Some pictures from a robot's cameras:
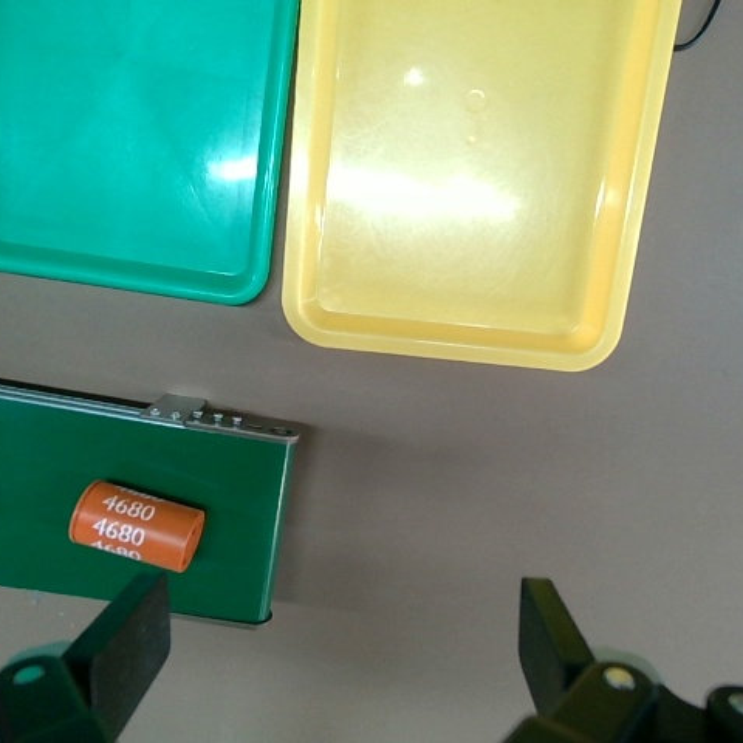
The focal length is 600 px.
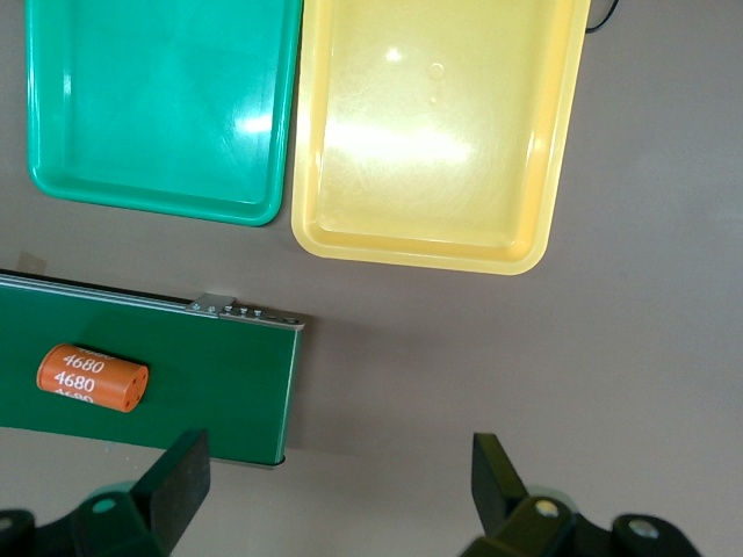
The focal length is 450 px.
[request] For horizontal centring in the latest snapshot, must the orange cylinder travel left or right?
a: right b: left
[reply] a: right
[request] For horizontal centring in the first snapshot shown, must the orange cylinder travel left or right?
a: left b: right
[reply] b: right
